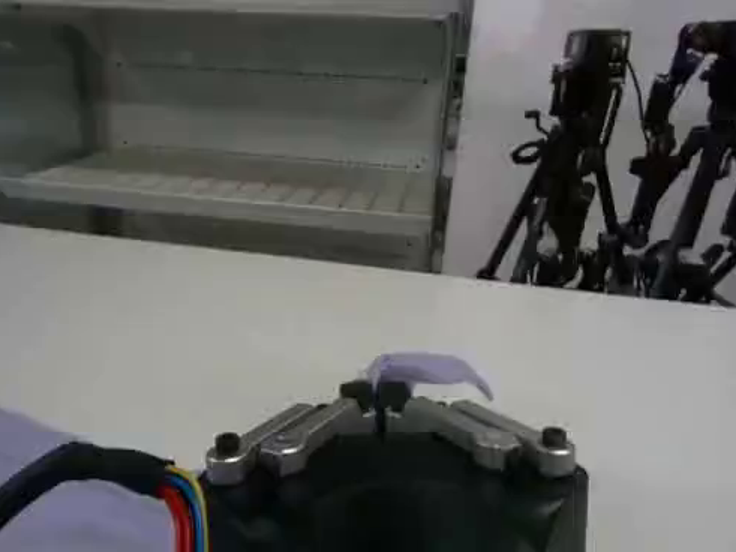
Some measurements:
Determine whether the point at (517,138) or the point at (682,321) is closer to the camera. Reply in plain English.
The nearer one is the point at (682,321).
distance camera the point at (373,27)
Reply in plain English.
Roughly 114.0 cm from the viewpoint.
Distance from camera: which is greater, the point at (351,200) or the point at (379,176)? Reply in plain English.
My answer is the point at (379,176).
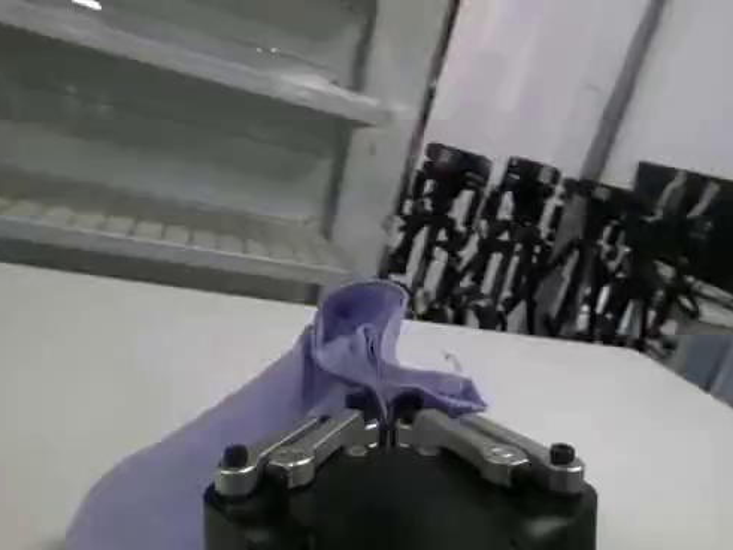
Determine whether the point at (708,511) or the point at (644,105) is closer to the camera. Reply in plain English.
The nearer one is the point at (708,511).
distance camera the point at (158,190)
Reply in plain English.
Roughly 128.5 cm from the viewpoint.
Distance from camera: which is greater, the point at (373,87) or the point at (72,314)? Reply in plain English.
My answer is the point at (373,87).
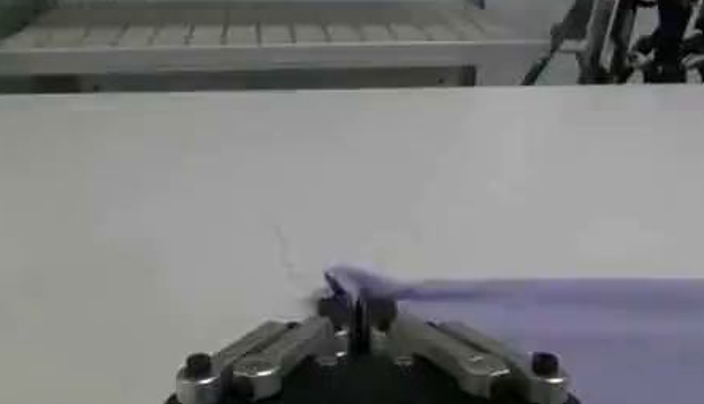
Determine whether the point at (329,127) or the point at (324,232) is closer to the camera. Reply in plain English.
The nearer one is the point at (324,232).
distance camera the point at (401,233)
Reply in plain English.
Roughly 28.1 cm from the viewpoint.
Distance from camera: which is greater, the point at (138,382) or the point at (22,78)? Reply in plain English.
My answer is the point at (22,78).
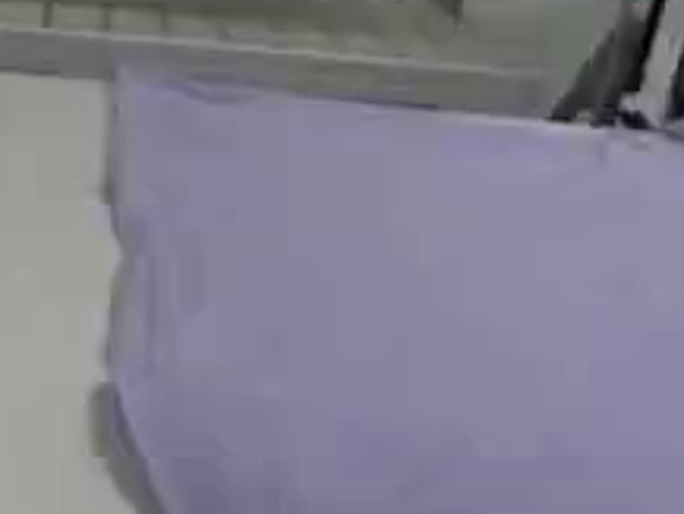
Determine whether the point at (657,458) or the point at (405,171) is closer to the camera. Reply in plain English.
The nearer one is the point at (657,458).
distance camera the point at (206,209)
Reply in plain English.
Roughly 43.1 cm from the viewpoint.
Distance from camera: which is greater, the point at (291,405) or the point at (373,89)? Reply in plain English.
My answer is the point at (373,89).
